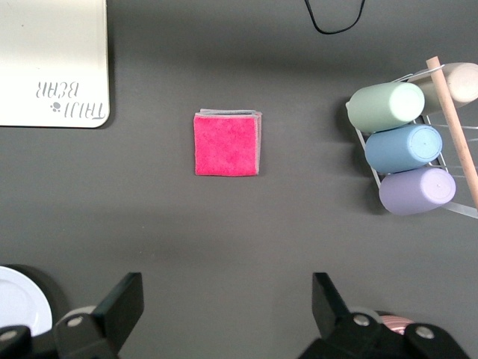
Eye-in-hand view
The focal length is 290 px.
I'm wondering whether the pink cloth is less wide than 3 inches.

no

